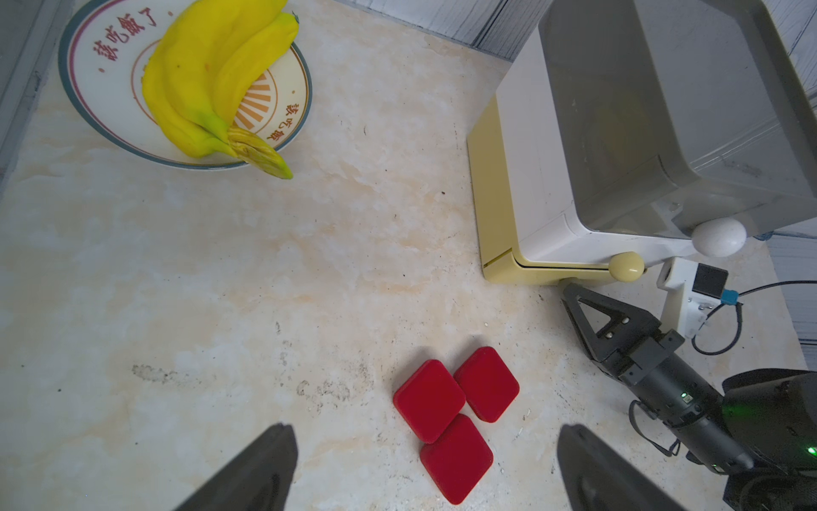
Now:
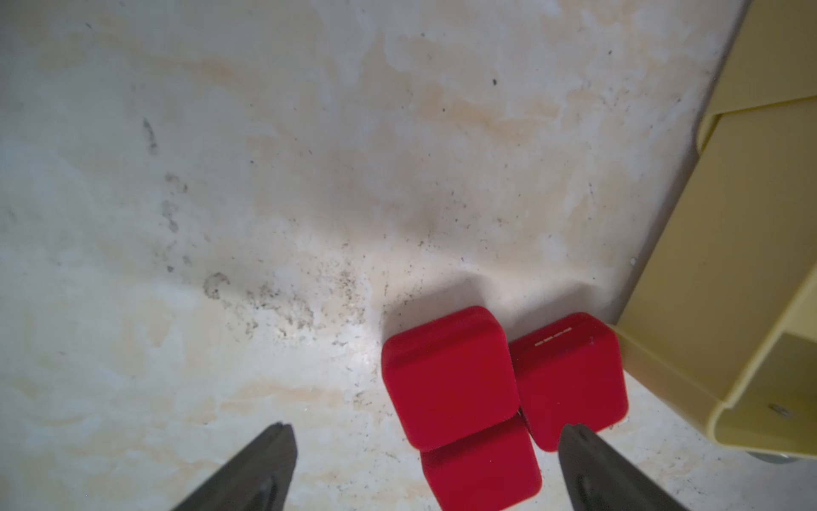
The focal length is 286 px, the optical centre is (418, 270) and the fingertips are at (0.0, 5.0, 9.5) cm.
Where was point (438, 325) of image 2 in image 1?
[411, 376]
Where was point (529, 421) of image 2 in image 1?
[473, 406]
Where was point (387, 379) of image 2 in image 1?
[399, 405]
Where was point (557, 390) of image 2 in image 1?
[480, 384]
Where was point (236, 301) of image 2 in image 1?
[312, 394]
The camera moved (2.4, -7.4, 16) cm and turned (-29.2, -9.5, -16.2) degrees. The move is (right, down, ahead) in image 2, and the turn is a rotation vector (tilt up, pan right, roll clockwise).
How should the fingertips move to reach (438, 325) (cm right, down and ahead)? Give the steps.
In image 1: (411, 376)
Lens distortion: small, but non-square pixels can throw off triangulation
Depth by eye ≈ 13.8 cm
Right of the camera ≈ 1.0 cm
Down from the camera ≈ 2.5 cm
Offset = (right, down, depth) - fingertips = (1.0, 2.5, 13.8) - (0.0, 5.0, 9.5) = (1.0, -2.5, 4.3) cm
If I closed now, would that point be between the fingertips? no
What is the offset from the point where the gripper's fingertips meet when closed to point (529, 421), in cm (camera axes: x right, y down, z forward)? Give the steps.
In image 1: (473, 406)
Lens distortion: small
Corrected for the turn = (473, 406) rotated by (29.2, 9.5, 16.2) degrees = (498, 270)
Disparity in y = 270 - 421 = -151 px
Pixels from centre = 270 - 270 = 0 px
Depth = (focal length · move down - pixels from centre · move ahead) / disparity = (286 · (-7.4) - 0 · 16) / (-151) = (-2116.4 - 0) / (-151) = -2116.4 / (-151) = 14.0 cm
Right of the camera ≈ 5.4 cm
Down from the camera ≈ 6.9 cm
Offset = (right, down, depth) - fingertips = (5.4, 6.9, 14.0) - (0.0, 5.0, 9.5) = (5.4, 1.9, 4.5) cm
If I closed now, would that point be between the fingertips? no
